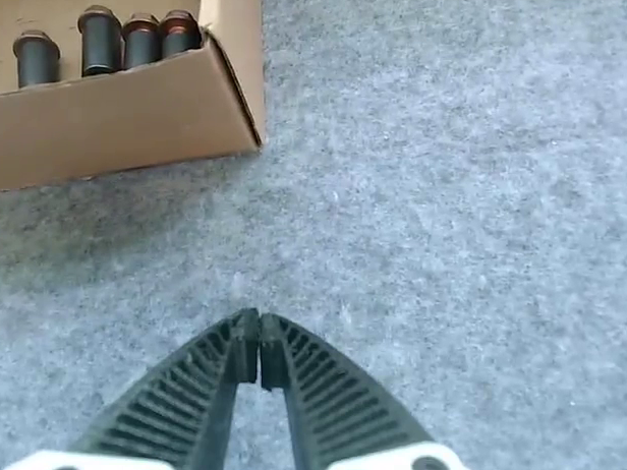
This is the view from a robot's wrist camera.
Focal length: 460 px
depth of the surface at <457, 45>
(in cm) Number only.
20.7

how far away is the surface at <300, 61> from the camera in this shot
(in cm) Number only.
22.0

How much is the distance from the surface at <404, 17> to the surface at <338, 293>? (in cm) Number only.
13.9

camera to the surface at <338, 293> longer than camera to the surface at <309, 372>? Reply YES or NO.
YES

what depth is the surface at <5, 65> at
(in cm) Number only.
25.7

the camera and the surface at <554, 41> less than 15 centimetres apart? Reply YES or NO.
NO

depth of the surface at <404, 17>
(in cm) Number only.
22.0

